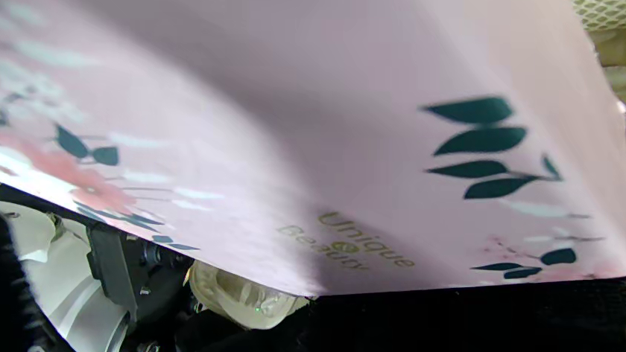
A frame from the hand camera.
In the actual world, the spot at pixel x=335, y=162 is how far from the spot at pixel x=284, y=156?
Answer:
0.9cm
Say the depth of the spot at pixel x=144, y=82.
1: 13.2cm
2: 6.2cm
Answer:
2
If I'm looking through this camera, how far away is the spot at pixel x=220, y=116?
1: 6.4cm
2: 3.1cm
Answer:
1
